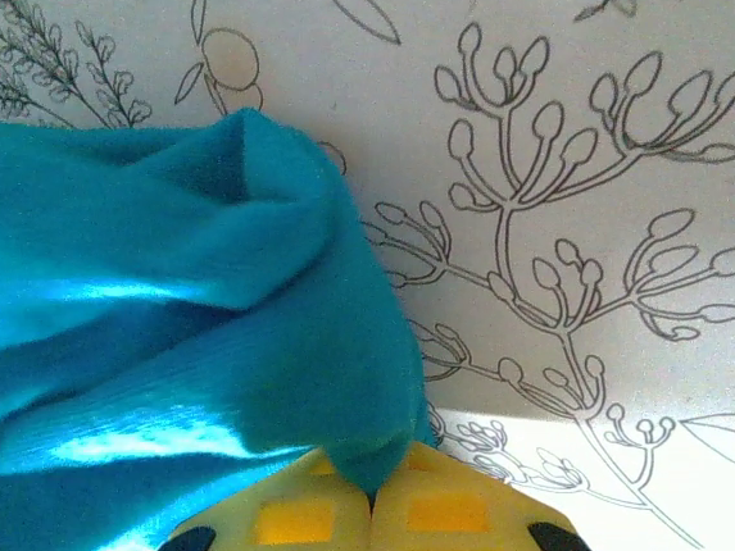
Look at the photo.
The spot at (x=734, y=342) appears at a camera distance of 2.8 in.
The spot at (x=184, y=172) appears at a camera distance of 2.8 in.
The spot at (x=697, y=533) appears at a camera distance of 3.7 in.
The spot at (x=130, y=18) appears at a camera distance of 3.0 in.
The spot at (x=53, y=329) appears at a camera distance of 2.6 in.
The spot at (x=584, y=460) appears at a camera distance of 3.7 in.
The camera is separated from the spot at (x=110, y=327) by 2.7 in.
